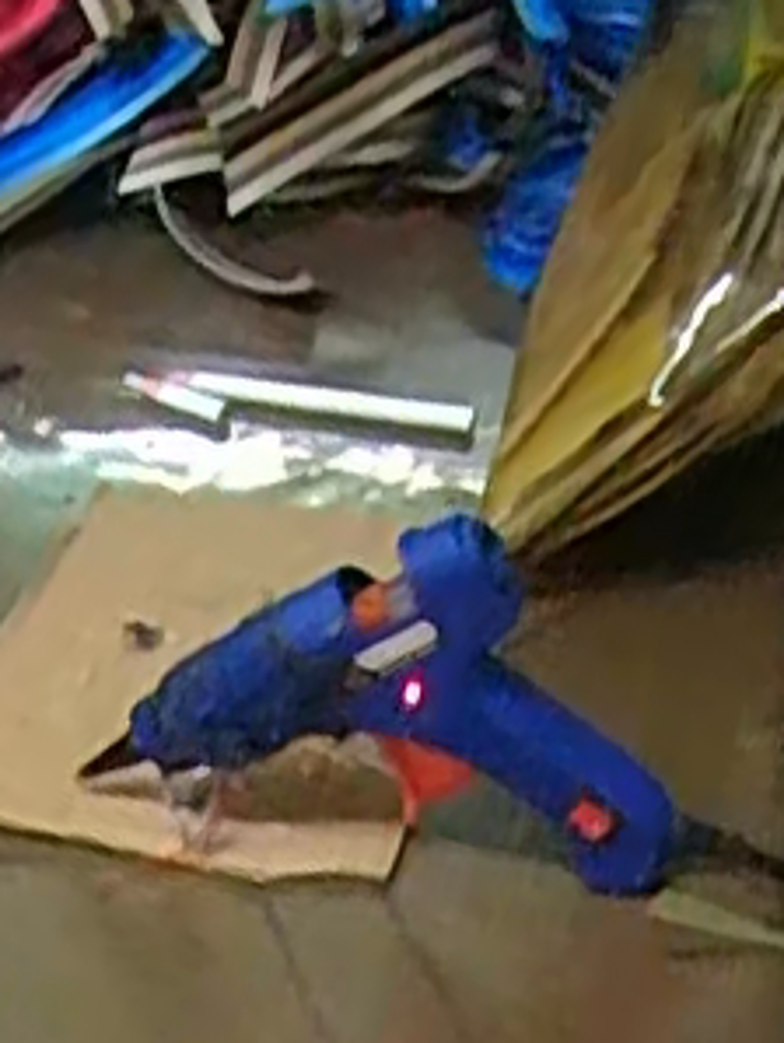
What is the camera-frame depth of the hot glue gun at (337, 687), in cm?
46.0
